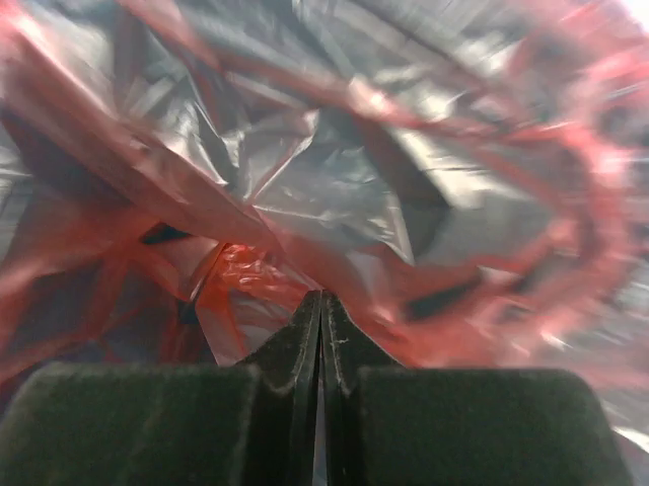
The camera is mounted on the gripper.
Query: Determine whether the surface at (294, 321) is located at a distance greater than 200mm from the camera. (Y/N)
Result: N.
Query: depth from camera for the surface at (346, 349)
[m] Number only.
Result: 0.090
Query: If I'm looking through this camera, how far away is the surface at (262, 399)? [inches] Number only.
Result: 1.6
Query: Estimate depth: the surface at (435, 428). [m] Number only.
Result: 0.031
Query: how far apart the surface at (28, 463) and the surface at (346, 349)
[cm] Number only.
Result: 6.6
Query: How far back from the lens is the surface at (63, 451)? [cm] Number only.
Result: 3.0
